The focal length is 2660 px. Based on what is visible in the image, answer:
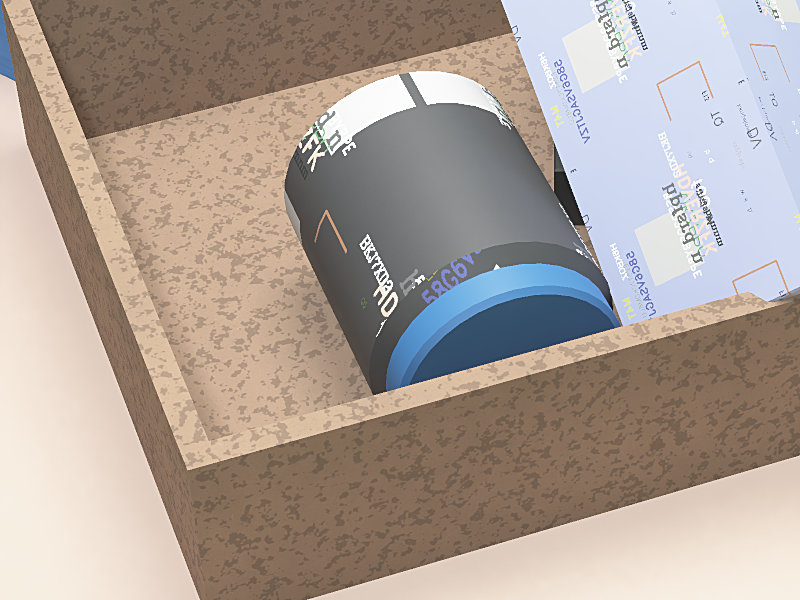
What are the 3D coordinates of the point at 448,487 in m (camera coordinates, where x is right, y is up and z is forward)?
(0.016, -0.060, 0.853)

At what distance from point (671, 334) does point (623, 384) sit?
0.02 meters

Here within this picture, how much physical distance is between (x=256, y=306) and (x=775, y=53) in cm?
21.4

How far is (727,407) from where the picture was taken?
0.87m

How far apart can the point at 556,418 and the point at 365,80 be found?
0.818ft

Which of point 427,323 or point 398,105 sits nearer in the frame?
point 427,323

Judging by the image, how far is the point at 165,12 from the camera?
100.9 centimetres

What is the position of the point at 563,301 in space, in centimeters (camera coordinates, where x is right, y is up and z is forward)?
(5.2, 0.0, 85.1)

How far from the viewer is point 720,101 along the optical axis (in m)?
0.86

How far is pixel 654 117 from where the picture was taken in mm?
872

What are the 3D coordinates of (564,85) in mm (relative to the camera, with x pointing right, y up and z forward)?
(55, 72, 892)

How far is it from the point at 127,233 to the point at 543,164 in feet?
0.53

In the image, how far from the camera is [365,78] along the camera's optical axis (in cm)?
105.6

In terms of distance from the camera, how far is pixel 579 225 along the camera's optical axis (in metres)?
0.99

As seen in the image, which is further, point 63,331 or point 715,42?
point 63,331

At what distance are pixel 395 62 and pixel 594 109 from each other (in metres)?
0.19

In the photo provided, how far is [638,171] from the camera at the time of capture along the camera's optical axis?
876mm

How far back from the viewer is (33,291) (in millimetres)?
979

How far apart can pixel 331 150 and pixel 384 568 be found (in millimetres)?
146

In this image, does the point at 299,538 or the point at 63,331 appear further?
the point at 63,331

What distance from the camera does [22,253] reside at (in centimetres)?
99.4
